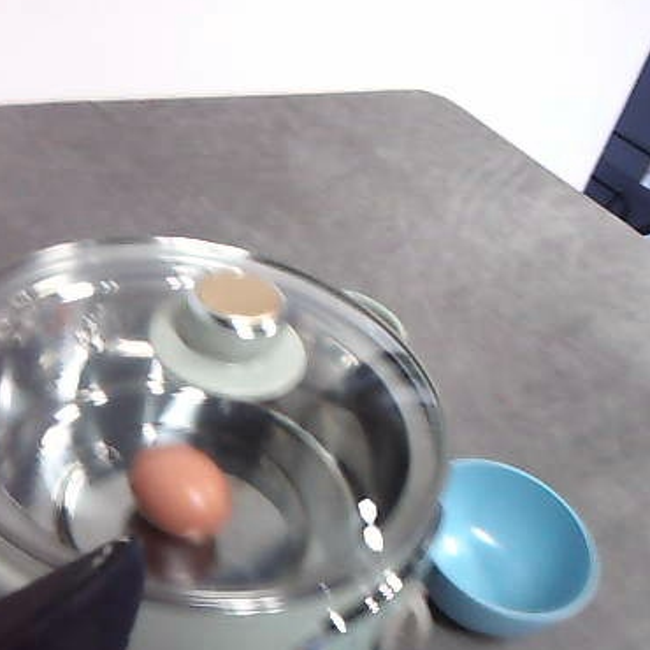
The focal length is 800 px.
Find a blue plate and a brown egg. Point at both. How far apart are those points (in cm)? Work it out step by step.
Blue plate: pixel (515, 564), depth ≈ 52.5 cm
Brown egg: pixel (183, 498), depth ≈ 39.8 cm
Difference in the image plane ≈ 19.2 cm
Depth difference = 52.5 - 39.8 = 12.7 cm
Straight-line distance = √(difference in the image plane² + depth difference²) = √(19.2² + 12.7²) = 23.0 cm
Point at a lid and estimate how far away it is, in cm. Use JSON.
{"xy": [93, 353], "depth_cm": 42.5}
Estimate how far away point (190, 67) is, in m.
0.90
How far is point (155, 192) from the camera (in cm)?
75.3
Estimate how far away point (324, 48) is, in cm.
101.4
